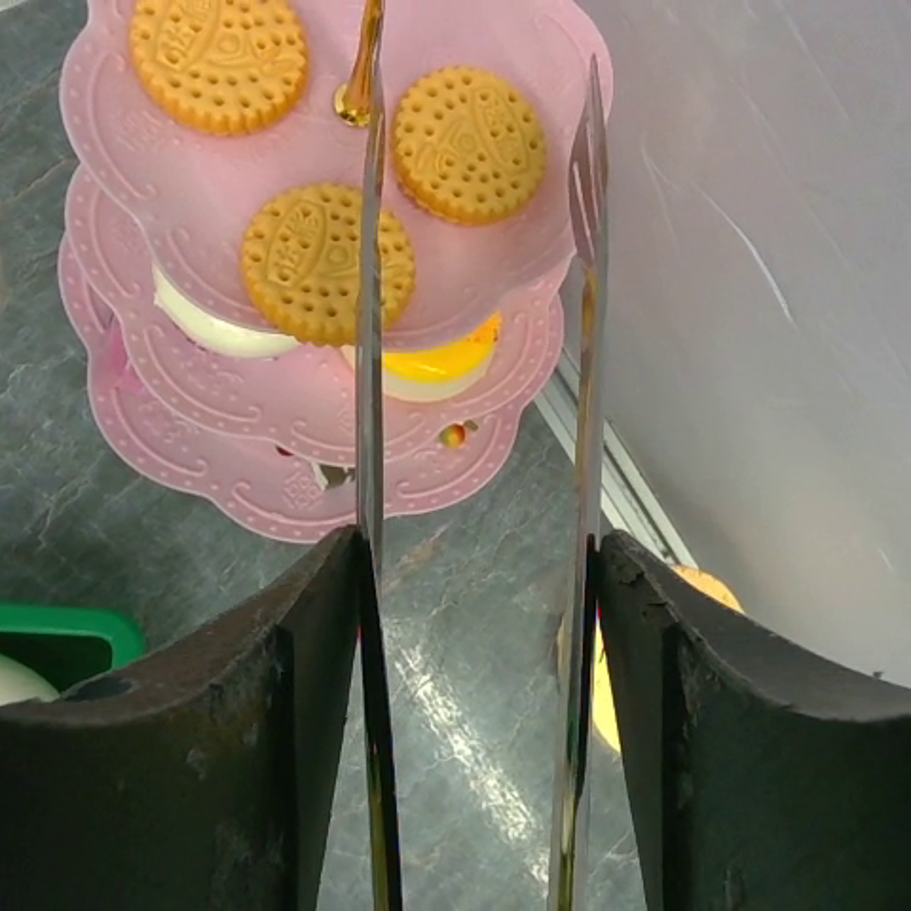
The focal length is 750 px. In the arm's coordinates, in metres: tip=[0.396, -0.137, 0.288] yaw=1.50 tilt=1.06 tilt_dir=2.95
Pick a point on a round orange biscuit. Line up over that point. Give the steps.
Round orange biscuit: pixel (223, 65)
Going straight down, the gripper lands at: (373, 566)
Offset right in the picture: about -0.061 m
Offset up in the picture: about 0.135 m
Picture right, in the arm's axes = (cos(yaw), sin(yaw)) = (cos(1.50), sin(1.50)) = (0.071, 0.997)
Picture up, in the arm's axes = (-sin(yaw), cos(yaw)) = (-0.997, 0.071)
Move = offset right * picture right + offset up * picture up = -0.061 * (0.071, 0.997) + 0.135 * (-0.997, 0.071) = (-0.139, -0.051) m
Target = tip + move = (0.396, -0.137) + (-0.139, -0.051) = (0.257, -0.188) m
Length of the move = sqrt((-0.139)^2 + (-0.051)^2) = 0.148 m
Lined up before the move (within 0.02 m)? 0.148 >= 0.02, so no
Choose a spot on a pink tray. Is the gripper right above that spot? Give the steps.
Pink tray: pixel (190, 185)
Going straight down, the gripper lands at: (373, 566)
Offset right in the picture: about -0.068 m
Offset up in the picture: about 0.103 m
Picture right, in the arm's axes = (cos(yaw), sin(yaw)) = (cos(1.50), sin(1.50)) = (0.071, 0.997)
Picture up, in the arm's axes = (-sin(yaw), cos(yaw)) = (-0.997, 0.071)
Move = offset right * picture right + offset up * picture up = -0.068 * (0.071, 0.997) + 0.103 * (-0.997, 0.071) = (-0.108, -0.060) m
Target = tip + move = (0.396, -0.137) + (-0.108, -0.060) = (0.288, -0.197) m
Length of the move = sqrt((-0.108)^2 + (-0.060)^2) = 0.124 m
Lined up (within 0.02 m)? 0.124 >= 0.02, so no
